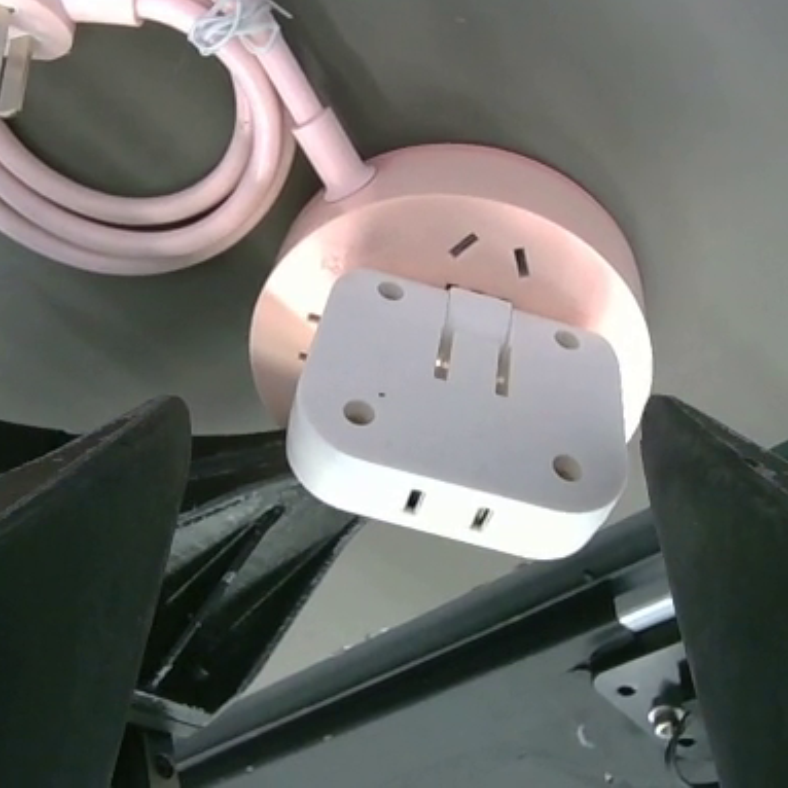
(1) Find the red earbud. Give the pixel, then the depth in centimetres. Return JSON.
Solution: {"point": null, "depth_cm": null}
